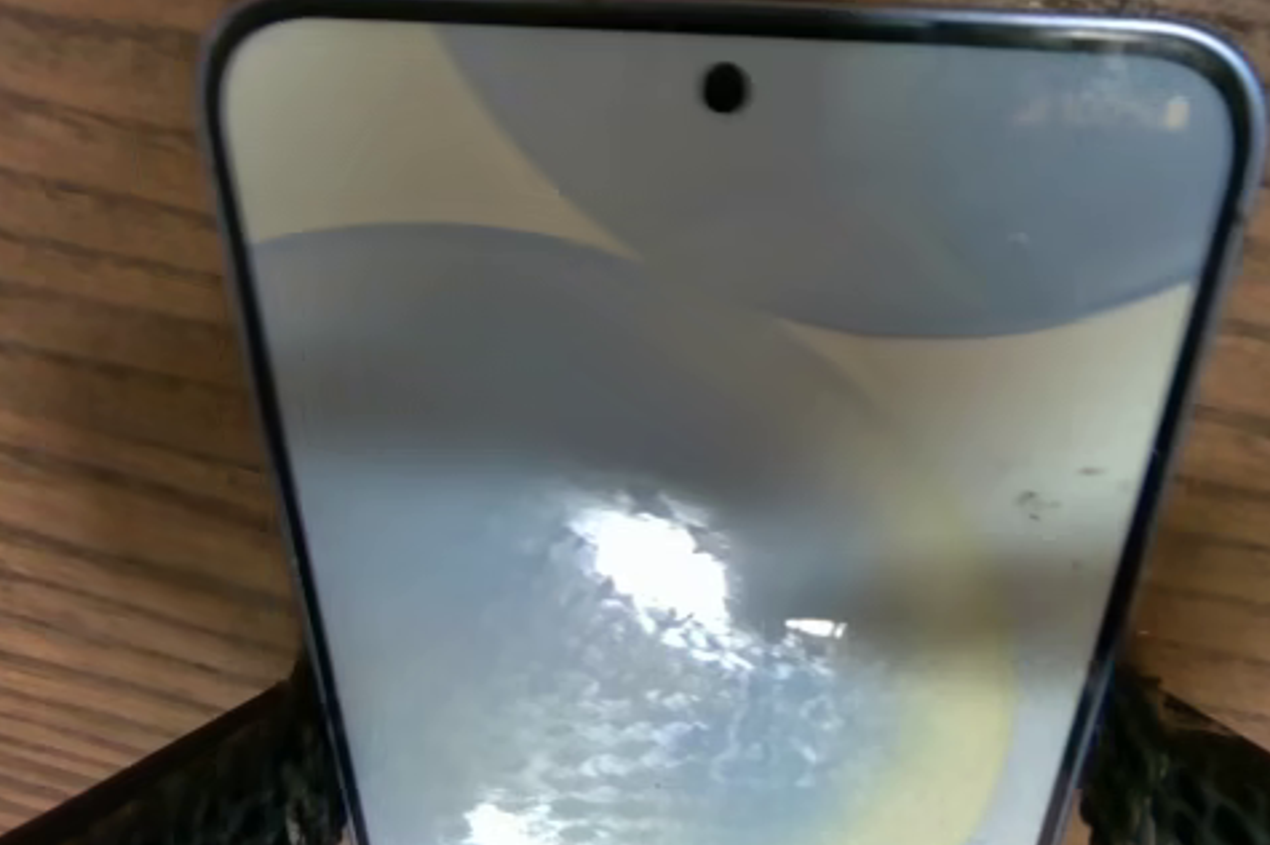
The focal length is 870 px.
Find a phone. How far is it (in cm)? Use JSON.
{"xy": [725, 279], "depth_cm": 6.3}
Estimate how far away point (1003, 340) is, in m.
0.06
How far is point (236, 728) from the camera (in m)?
0.08
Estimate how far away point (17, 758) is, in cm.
10.1
